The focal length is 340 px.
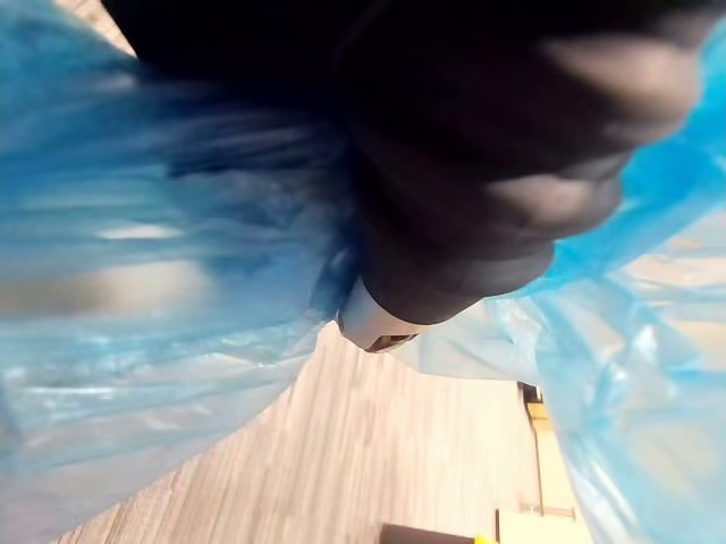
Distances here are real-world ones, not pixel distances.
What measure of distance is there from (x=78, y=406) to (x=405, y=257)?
0.11 m

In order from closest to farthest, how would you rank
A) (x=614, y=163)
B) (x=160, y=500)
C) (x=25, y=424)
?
(x=614, y=163) → (x=25, y=424) → (x=160, y=500)

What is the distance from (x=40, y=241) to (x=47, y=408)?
48 mm

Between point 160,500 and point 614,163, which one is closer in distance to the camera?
point 614,163

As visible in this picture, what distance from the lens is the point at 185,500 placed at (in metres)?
0.71

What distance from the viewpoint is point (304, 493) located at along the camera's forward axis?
1.01 meters

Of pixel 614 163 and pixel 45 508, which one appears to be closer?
pixel 614 163

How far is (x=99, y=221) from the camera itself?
0.10 metres

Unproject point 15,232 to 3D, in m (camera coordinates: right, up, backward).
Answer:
(-0.099, 0.014, -0.093)

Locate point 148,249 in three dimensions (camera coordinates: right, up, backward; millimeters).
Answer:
(-67, 10, -102)

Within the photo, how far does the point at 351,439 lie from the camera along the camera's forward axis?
4.119ft

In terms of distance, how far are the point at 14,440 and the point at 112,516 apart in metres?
0.71

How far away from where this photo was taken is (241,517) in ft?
2.71

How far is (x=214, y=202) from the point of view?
0.329 ft

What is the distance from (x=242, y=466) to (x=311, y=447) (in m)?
0.26

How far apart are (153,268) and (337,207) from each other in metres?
0.06

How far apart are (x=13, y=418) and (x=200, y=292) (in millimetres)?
59

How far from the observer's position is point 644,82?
3.9 cm

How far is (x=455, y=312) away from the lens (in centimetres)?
7.9

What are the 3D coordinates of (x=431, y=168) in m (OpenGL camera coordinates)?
(0.009, 0.018, -0.053)

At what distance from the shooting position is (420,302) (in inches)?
2.99

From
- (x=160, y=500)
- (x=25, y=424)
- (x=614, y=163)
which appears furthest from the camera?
(x=160, y=500)
